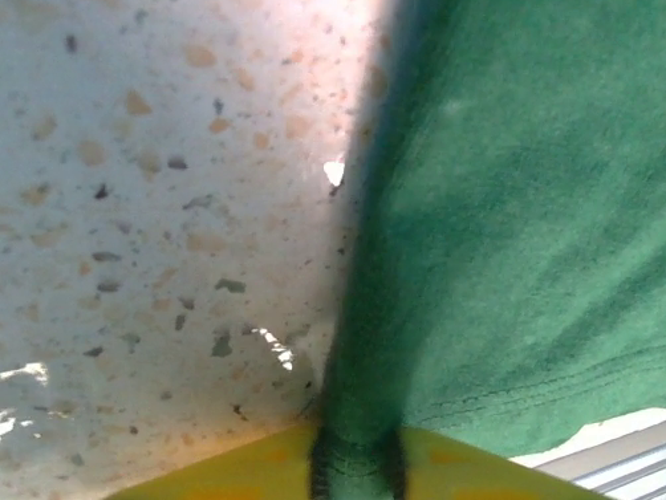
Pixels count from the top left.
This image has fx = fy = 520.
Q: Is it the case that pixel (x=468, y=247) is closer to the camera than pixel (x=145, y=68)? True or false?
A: False.
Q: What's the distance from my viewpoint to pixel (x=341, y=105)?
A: I'd estimate 0.061 meters.
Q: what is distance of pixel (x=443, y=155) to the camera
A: 0.067 meters, roughly.
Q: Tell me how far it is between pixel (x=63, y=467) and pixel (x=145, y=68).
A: Around 0.060 meters.
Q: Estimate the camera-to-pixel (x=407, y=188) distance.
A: The depth is 0.068 meters.
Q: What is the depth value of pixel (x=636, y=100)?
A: Its depth is about 0.074 meters.
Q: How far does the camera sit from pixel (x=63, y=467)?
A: The camera is 0.076 meters from pixel (x=63, y=467).
